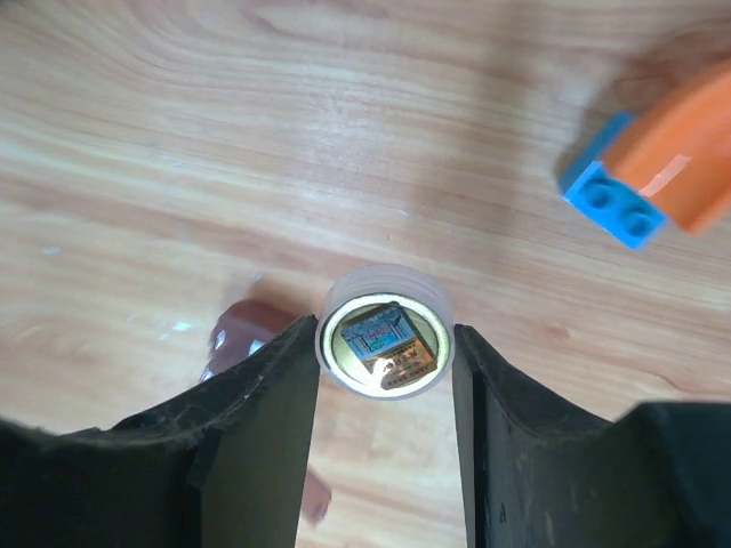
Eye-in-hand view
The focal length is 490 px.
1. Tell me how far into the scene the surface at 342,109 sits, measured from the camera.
From the lens, the surface at 342,109 is about 17.9 centimeters away.
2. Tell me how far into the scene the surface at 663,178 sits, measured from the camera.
From the lens, the surface at 663,178 is about 13.3 centimeters away.
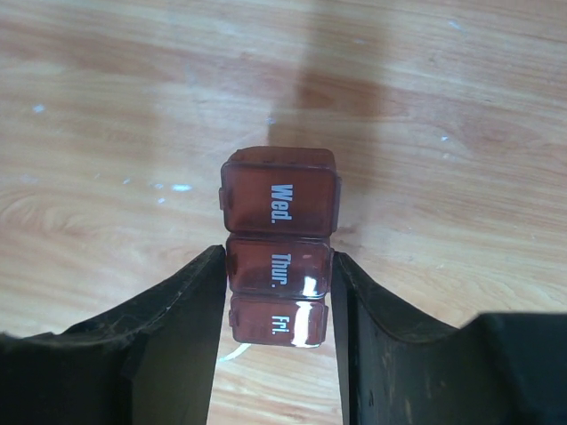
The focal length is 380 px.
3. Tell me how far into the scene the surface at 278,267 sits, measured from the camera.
From the lens, the surface at 278,267 is about 14.0 centimeters away.
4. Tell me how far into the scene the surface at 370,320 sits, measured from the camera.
From the lens, the surface at 370,320 is about 7.7 centimeters away.
